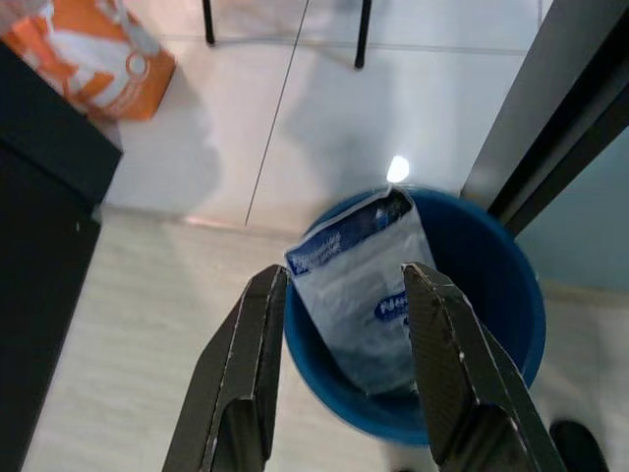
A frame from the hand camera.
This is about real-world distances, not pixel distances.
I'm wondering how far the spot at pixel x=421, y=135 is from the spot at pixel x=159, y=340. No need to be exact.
67 cm.
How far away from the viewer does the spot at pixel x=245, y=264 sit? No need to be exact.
79 cm.
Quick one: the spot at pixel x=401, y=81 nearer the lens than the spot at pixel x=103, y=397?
No.
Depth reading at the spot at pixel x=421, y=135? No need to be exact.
84 cm.
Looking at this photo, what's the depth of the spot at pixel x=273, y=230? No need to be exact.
81 cm.
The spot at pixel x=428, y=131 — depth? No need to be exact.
84 cm.
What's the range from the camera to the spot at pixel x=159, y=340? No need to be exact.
76 cm.
